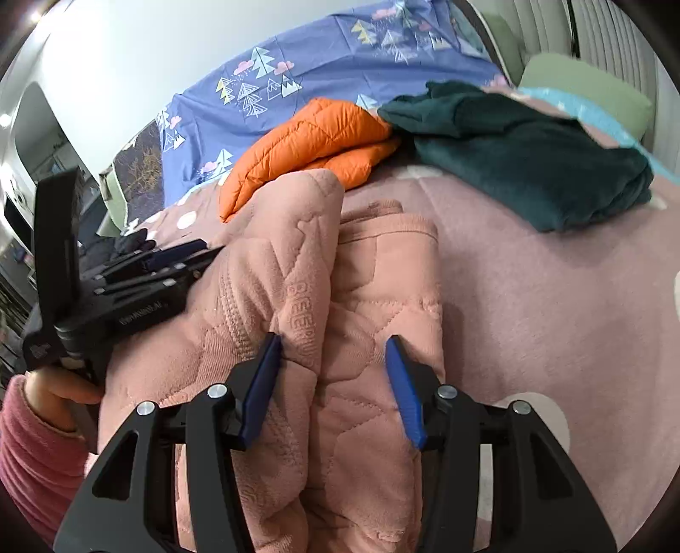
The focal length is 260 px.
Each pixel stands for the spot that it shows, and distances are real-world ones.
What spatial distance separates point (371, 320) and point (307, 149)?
0.250m

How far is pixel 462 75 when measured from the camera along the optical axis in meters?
0.645

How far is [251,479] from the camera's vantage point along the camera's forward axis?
0.067m

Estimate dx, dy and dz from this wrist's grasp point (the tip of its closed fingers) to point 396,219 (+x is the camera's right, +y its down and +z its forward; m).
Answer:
(0.031, -0.069, 0.010)

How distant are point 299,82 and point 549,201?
968 mm

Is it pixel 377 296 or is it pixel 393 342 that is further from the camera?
pixel 377 296

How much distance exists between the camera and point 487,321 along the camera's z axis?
0.139m

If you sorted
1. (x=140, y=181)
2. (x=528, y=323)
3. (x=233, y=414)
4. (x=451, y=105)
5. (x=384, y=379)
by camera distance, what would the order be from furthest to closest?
1. (x=140, y=181)
2. (x=451, y=105)
3. (x=528, y=323)
4. (x=384, y=379)
5. (x=233, y=414)

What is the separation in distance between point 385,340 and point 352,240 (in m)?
0.059

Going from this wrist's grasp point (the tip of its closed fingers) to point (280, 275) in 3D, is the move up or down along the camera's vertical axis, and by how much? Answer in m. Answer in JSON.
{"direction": "up", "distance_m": 0.038}

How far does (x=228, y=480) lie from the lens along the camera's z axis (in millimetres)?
43

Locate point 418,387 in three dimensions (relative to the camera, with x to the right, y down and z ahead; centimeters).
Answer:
(2.7, 3.6, 7.9)

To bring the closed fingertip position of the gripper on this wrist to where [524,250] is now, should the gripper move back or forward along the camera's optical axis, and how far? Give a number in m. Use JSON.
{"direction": "forward", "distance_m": 0.025}

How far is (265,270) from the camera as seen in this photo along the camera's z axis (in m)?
0.122

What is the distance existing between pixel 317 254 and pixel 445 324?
8.9cm

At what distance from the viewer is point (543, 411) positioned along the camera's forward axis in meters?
0.094

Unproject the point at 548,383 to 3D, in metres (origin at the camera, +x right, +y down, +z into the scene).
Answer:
(0.117, 0.058, 0.101)

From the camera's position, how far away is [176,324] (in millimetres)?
118

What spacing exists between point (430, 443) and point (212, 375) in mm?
91

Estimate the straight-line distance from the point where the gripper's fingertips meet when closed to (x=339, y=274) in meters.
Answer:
0.040

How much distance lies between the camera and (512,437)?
0.052 m

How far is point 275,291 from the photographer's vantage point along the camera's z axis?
0.118 meters

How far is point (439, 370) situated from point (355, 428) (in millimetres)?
42

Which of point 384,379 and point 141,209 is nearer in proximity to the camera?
point 384,379

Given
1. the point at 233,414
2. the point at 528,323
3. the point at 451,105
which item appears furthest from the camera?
the point at 451,105

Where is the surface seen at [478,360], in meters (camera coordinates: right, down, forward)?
(0.081, 0.047, 0.129)

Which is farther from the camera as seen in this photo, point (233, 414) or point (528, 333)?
point (528, 333)
